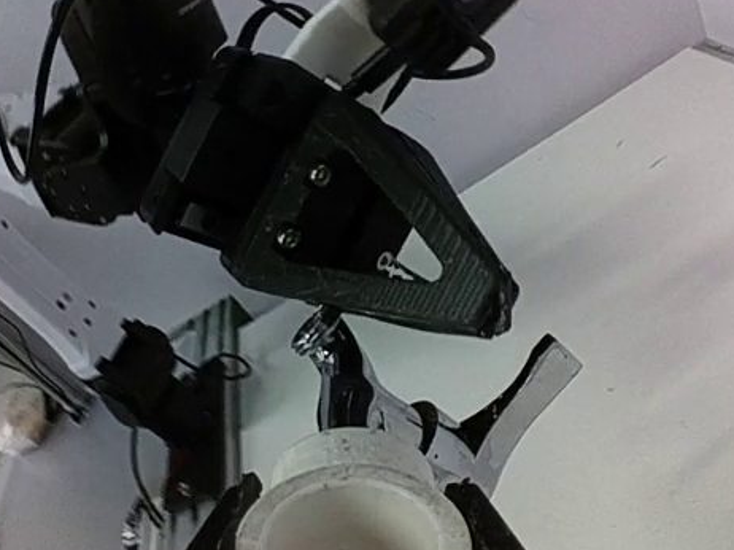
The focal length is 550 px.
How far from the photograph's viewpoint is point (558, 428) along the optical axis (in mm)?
375

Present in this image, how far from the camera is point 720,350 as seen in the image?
1.105ft

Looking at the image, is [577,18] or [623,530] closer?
[623,530]

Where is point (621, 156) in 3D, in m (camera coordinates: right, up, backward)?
(0.275, 0.123, -0.536)

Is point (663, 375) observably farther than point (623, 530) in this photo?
Yes

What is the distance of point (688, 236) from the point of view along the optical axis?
42.0cm

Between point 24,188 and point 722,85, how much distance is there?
2.226 ft

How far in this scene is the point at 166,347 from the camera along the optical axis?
51.6 cm

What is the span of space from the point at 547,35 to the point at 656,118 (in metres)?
0.163

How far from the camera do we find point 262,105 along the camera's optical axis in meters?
0.161

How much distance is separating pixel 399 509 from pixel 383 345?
0.464 meters

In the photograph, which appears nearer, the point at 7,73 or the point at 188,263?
the point at 7,73

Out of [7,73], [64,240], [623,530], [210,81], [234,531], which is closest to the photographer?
[234,531]

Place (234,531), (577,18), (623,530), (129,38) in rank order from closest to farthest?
(234,531), (129,38), (623,530), (577,18)

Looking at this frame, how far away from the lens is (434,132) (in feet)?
2.064

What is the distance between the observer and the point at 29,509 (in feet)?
2.115

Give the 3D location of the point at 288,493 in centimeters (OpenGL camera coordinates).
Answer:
(-1.2, -3.3, -7.8)

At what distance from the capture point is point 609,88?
634 millimetres

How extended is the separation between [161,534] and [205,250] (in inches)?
13.81

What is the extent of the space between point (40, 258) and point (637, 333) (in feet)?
1.667

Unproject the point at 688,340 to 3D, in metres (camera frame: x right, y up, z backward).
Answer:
(0.238, -0.052, -0.358)

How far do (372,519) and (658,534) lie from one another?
294mm

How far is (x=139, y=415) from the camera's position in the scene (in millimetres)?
496
